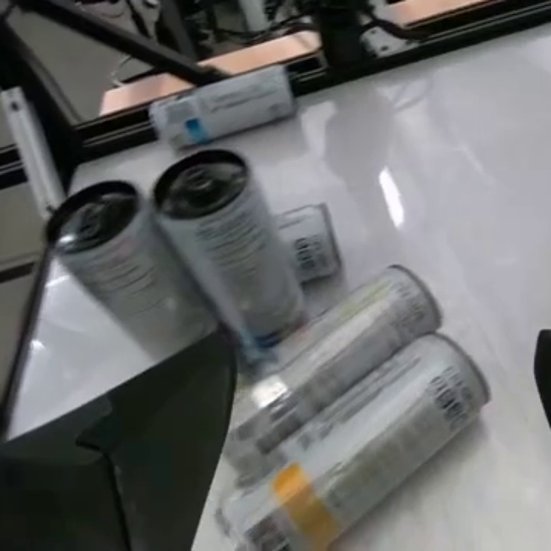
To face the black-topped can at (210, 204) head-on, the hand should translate eight centimetres to the left and zero centimetres up.
